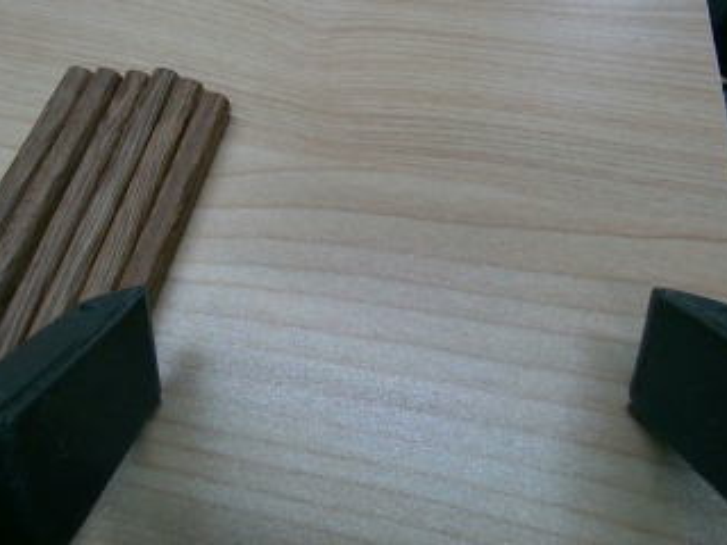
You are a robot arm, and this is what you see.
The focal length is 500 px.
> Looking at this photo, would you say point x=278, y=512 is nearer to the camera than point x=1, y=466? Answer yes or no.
No
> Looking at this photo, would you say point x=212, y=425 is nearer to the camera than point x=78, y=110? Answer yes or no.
Yes
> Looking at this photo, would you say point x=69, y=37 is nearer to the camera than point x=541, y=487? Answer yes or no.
No
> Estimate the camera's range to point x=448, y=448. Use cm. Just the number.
9.3
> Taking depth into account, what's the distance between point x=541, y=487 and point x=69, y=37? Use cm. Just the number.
16.9
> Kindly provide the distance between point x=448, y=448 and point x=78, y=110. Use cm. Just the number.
11.7
